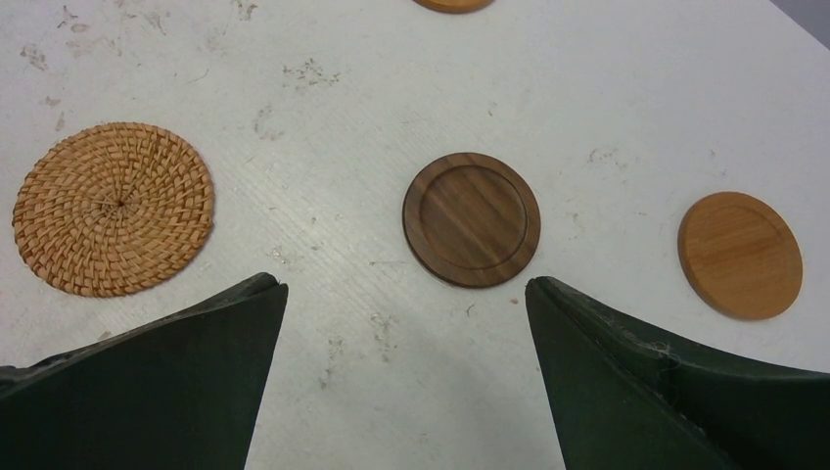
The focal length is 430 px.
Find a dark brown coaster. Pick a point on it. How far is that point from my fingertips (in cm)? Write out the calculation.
Where the fingertips would meet: at (403, 286), depth ~ 14.9 cm
Dark brown coaster: at (471, 208), depth ~ 27.3 cm
Forward = object depth - fingertip depth = 27.3 - 14.9 = 12.4 cm
Right of the fingertips ~ 4.1 cm
Down from the fingertips ~ -3.5 cm
Total distance = sqrt(forward**2 + right**2 + down**2) = sqrt(12.4**2 + 4.1**2 + (-3.5)**2) = 13.5 cm
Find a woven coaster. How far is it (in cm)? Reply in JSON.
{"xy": [114, 208], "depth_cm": 24.5}
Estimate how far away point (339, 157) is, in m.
0.276
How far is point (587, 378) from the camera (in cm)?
10.2
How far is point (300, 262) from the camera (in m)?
0.255
